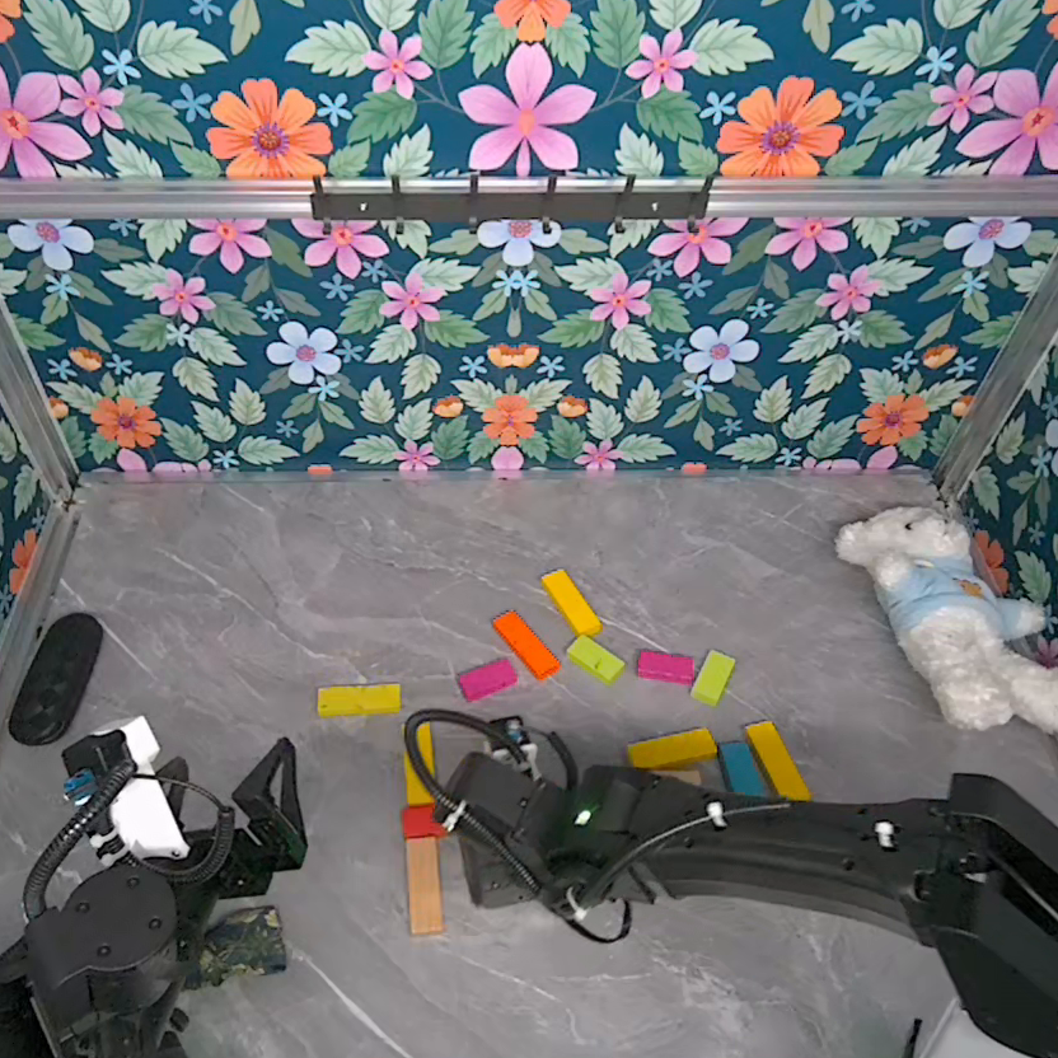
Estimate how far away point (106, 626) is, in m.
1.075
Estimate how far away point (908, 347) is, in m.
1.115
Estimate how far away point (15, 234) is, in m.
0.998
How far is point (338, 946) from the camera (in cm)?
85.7
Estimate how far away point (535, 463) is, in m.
1.259
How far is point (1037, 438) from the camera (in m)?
1.094
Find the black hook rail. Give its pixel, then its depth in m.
(553, 204), 0.935 m
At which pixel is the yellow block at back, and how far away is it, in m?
(567, 597), 1.094 m
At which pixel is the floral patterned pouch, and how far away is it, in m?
(260, 941), 0.834 m
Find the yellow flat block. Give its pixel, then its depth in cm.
(384, 698), 101.4 cm
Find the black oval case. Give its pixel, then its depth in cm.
(60, 670), 100.8 cm
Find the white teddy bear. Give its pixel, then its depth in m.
(932, 584), 0.992 m
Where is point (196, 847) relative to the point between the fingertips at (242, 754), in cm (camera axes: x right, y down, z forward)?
-0.5, 3.7, -10.1
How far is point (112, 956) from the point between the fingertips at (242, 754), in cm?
22.4
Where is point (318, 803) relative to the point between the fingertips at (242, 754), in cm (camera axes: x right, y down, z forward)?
1.7, 10.1, 25.2
